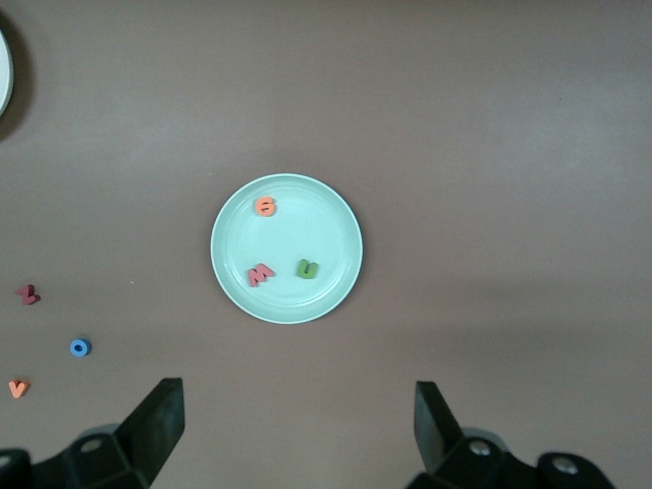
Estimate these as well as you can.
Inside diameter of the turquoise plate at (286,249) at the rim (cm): 18.7
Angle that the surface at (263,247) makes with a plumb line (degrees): 88
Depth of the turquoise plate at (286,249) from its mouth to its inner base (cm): 1.9
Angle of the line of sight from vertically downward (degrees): 7
